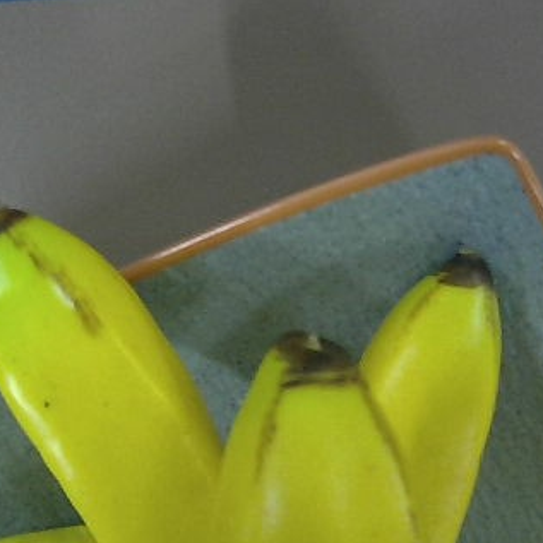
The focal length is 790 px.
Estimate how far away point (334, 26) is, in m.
0.235
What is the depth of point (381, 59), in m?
0.238
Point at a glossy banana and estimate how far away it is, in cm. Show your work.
Pixel: (93, 379)
Opposite edges: (35, 444), (178, 360)
Span in the image = √((178 - 35)² + (444 - 360)²) = 166 px
Actual span ≈ 3.6 cm
Depth = focal length × actual span / span in the image = 790 × 3.6 / 166 = 17.1 cm
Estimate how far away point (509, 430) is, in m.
0.228
